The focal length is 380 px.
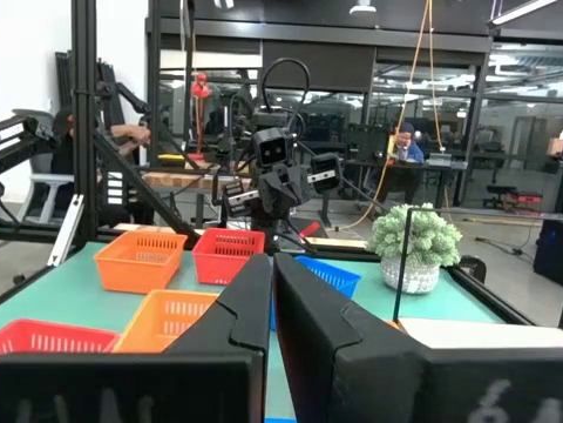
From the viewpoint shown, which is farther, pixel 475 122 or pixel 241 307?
pixel 475 122

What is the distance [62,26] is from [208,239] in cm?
333.5

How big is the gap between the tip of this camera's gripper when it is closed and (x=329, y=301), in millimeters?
35

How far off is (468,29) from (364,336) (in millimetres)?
4402

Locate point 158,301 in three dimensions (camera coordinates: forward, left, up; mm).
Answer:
(439, 145, -105)

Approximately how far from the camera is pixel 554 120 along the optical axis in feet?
13.027

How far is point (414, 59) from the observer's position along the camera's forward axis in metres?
3.664

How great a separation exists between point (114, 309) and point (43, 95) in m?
3.382

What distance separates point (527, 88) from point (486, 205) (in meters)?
1.176

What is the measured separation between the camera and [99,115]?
0.694 meters

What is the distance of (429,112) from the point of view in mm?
3824

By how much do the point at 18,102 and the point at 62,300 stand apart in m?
3.409

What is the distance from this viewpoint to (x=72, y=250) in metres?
0.692

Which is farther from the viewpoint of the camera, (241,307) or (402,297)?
(402,297)

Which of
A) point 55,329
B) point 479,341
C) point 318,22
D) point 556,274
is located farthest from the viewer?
point 318,22

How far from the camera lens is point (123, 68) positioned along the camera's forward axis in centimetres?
332.1

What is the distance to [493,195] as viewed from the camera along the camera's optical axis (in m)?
4.004

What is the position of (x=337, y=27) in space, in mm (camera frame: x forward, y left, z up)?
(3593, -508, 1704)

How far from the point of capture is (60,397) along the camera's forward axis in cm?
3.3

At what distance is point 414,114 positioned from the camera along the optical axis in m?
3.821

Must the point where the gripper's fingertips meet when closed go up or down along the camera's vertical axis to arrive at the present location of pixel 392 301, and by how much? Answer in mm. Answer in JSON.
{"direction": "down", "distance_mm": 121}

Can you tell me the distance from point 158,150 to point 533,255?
10.539 ft

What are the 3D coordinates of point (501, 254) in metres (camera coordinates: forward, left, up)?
(3.443, -1.855, -0.363)

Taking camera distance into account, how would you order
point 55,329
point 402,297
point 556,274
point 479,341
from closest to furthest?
point 55,329 → point 479,341 → point 402,297 → point 556,274

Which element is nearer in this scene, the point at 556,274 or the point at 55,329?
the point at 55,329

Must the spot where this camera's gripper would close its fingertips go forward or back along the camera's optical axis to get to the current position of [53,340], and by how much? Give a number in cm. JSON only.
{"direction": "forward", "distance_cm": 24.9}

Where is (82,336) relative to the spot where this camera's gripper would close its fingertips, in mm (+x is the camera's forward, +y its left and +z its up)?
(249, 195, -106)
